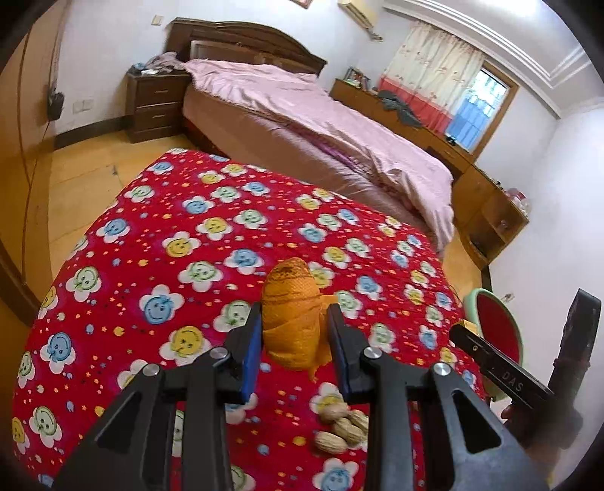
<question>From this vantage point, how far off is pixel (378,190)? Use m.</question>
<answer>0.858 m.</answer>
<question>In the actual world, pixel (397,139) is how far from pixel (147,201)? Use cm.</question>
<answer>~215.9 cm</answer>
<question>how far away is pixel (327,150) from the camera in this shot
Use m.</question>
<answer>The camera is 0.933 m from pixel (327,150).</answer>
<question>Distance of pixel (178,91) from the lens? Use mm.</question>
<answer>Looks like 1201 mm.</answer>
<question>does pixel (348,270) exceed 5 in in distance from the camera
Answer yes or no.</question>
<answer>yes</answer>
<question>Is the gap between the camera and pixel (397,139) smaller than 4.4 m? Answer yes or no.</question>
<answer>yes</answer>
